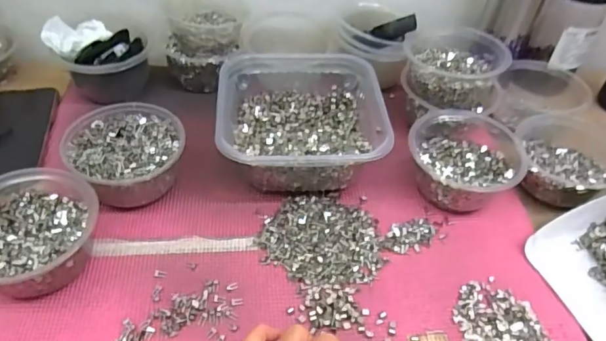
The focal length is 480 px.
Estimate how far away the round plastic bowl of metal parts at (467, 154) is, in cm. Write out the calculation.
Opposite edges: (413, 159), (527, 159)
Real size ≈ 12.3 cm
Size in the image = 527 - 413 = 114 px
Depth = focal length * real size / size in the image = 480 * 12.3 / 114 = 51.8 cm
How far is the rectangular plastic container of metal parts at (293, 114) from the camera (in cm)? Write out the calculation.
Opposite edges: (214, 133), (394, 133)
Real size ≈ 19.8 cm
Size in the image = 394 - 214 = 180 px
Depth = focal length * real size / size in the image = 480 * 19.8 / 180 = 52.8 cm
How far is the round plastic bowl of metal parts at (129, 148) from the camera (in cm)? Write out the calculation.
Opposite edges: (59, 150), (184, 150)
Real size ≈ 12.8 cm
Size in the image = 184 - 59 = 125 px
Depth = focal length * real size / size in the image = 480 * 12.8 / 125 = 49.2 cm
